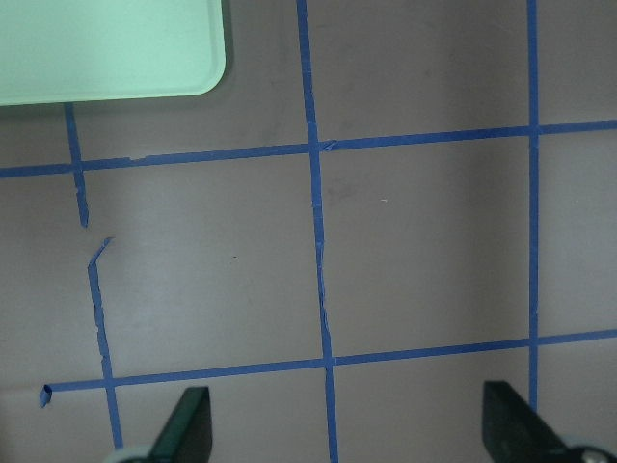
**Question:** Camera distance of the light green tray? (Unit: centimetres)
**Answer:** 43.2 centimetres, roughly.

